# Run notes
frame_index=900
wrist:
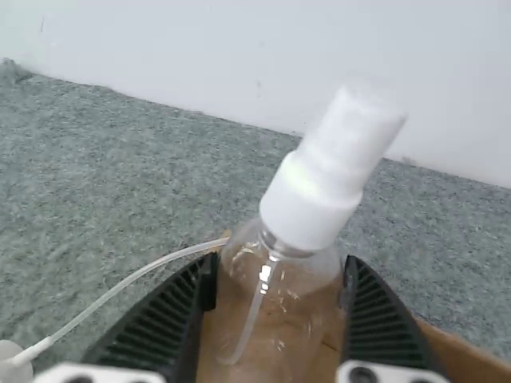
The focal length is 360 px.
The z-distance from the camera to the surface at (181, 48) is 32 cm.
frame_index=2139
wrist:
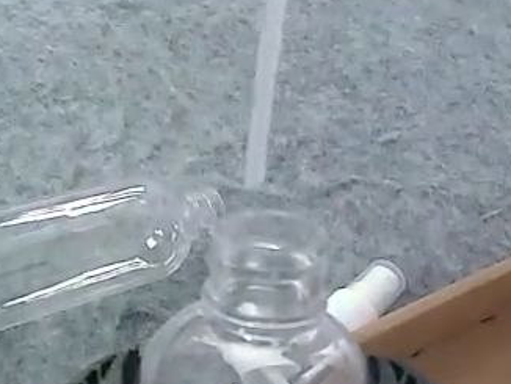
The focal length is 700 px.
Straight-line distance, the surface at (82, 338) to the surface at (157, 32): 17 cm.
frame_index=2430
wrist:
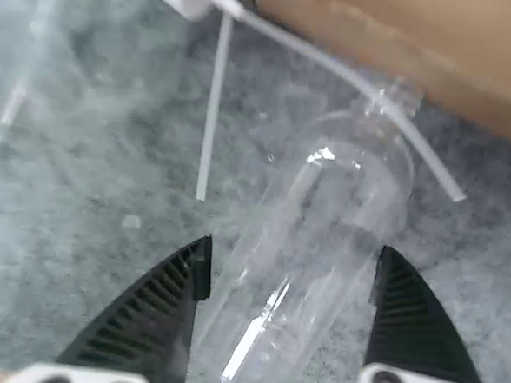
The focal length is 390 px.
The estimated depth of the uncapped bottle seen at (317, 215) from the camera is 16 cm.
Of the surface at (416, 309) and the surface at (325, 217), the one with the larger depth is the surface at (325, 217).
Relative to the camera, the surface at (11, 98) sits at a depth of 18 cm.
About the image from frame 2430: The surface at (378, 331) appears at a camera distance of 9 cm.
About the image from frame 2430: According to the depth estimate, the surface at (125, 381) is 8 cm from the camera.
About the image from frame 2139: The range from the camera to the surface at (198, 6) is 38 cm.
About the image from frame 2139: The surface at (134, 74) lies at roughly 34 cm from the camera.
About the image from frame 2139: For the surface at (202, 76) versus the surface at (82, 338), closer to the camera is the surface at (82, 338).
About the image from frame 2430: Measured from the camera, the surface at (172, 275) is 12 cm away.
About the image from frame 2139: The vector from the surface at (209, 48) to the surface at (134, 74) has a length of 4 cm.
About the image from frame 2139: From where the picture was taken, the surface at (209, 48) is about 37 cm away.
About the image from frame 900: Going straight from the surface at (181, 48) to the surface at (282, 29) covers 10 cm.
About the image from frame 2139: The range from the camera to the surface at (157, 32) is 36 cm.
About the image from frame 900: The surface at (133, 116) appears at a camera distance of 34 cm.
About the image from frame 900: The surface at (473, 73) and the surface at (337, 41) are 10 cm apart.
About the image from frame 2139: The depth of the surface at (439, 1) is 46 cm.
